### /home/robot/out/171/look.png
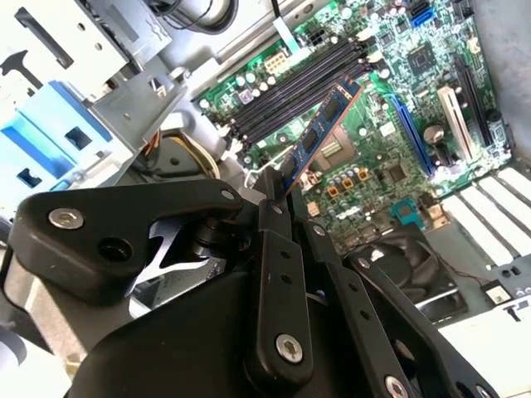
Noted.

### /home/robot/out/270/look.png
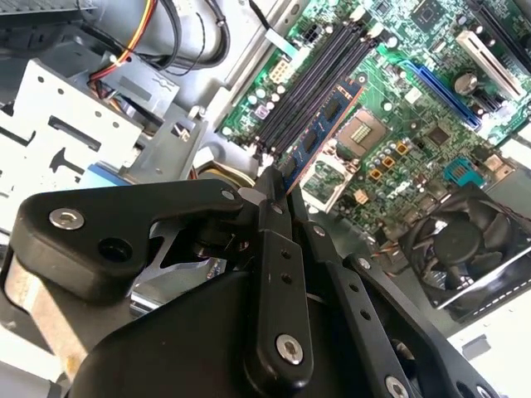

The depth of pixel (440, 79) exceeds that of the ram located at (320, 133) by 173 mm.
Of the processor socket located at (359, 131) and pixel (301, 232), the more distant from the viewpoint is the processor socket located at (359, 131).
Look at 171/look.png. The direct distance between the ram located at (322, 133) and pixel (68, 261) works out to 102 mm.
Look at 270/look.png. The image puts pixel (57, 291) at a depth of 64 mm.
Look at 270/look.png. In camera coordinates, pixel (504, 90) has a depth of 305 mm.
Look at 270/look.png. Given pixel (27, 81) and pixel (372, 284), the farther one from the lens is pixel (27, 81).
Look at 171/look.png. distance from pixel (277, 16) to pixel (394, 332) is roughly 261 mm
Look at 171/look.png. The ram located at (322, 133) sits 134 mm from the camera.
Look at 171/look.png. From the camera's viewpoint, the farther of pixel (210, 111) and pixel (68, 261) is pixel (210, 111).
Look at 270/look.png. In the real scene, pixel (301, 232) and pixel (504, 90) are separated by 302 mm, point to point.
